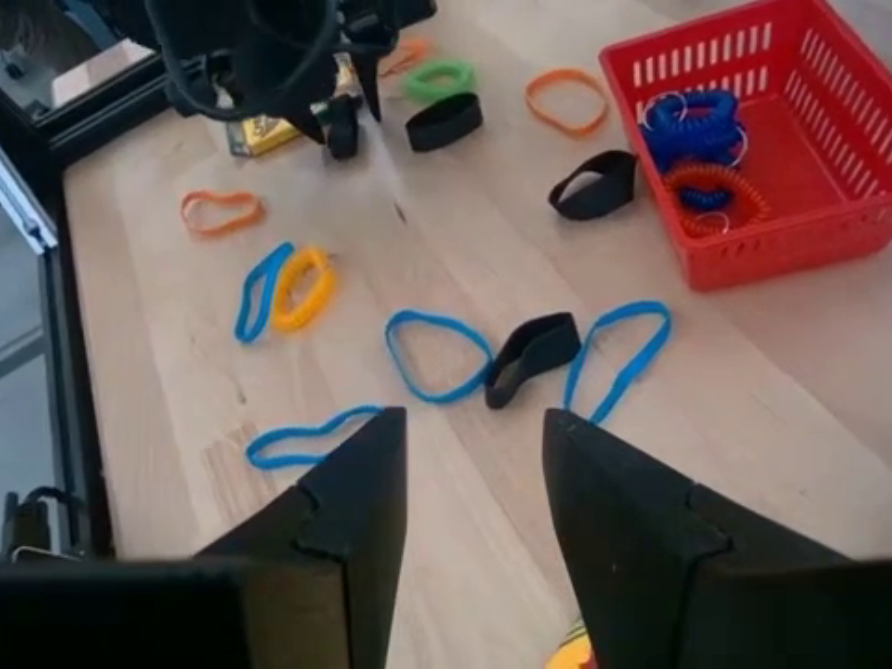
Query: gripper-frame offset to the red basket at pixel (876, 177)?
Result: 8.0 in to the right; 1.0 in up; 7.7 in forward
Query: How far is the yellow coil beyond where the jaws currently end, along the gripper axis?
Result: Approximately 10.7 in
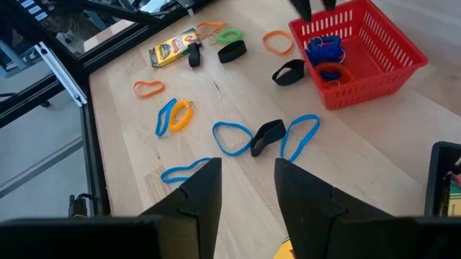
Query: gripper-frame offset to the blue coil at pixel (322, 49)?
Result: 4.8 in to the right; 1.8 in up; 10.2 in forward
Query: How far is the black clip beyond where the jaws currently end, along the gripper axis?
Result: Approximately 7.3 in
